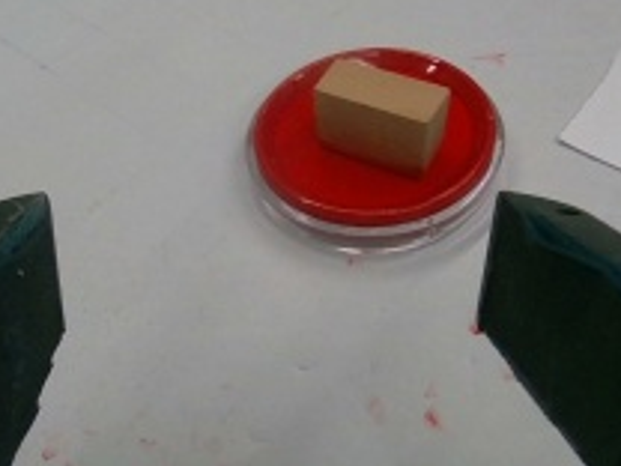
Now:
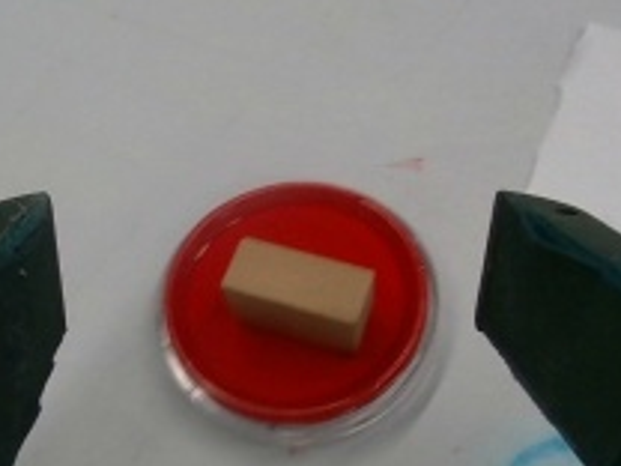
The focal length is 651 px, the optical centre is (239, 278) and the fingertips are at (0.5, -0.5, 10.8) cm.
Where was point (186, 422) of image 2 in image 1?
[259, 227]
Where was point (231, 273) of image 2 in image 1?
[323, 81]
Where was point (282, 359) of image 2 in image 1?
[353, 175]
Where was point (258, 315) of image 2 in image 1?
[338, 130]
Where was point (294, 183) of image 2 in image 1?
[385, 47]
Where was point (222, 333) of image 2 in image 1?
[304, 151]
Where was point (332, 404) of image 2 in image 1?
[394, 211]
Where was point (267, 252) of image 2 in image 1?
[356, 68]
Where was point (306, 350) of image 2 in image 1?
[376, 170]
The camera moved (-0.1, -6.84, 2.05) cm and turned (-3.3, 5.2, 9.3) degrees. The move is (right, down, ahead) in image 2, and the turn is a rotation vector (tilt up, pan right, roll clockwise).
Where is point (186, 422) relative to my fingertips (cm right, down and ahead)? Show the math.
Same point in image 1: (259, 227)
Lens distortion: small
Corrected for the turn = (259, 227) rotated by (3.3, -5.2, -9.3) degrees = (188, 191)
Shift in y = 191 - 422 = -231 px
Pixels from centre = 191 - 278 = -87 px
Depth = (focal length * move down - pixels from centre * move ahead) / shift = (651 * (-6.84) - (-87) * 2.05) / (-231) = (-4452.84 - (-178.35)) / (-231) = -4274.49 / (-231) = 18.5 cm
Right of the camera = (x - centre x) * depth / focal length = (186 - 239) * 18.5 / 651 = -1.5 cm
Down from the camera = (y - centre y) * depth / focal length = (422 - 278) * 18.5 / 651 = 4.1 cm
From the fingertips = (right, down, depth) - fingertips = (-1.5, 4.1, 18.5) - (0.5, -0.5, 10.8) = (-2.0, 4.6, 7.7) cm
Between the fingers? no
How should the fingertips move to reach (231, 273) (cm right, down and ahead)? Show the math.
Same point in image 1: (323, 81)
Lens distortion: small
Corrected for the turn = (323, 81) rotated by (3.3, -5.2, -9.3) degrees = (228, 34)
Shift in y = 34 - 273 = -239 px
Pixels from centre = 34 - 278 = -244 px
Depth = (focal length * move down - pixels from centre * move ahead) / shift = (651 * (-6.84) - (-244) * 2.05) / (-239) = (-4452.84 - (-500.2)) / (-239) = -3952.64 / (-239) = 16.5 cm
Right of the camera = (x - centre x) * depth / focal length = (231 - 239) * 16.5 / 651 = -0.2 cm
Down from the camera = (y - centre y) * depth / focal length = (273 - 278) * 16.5 / 651 = -0.1 cm
From the fingertips = (right, down, depth) - fingertips = (-0.2, -0.1, 16.5) - (0.5, -0.5, 10.8) = (-0.7, 0.4, 5.7) cm
Between the fingers? no
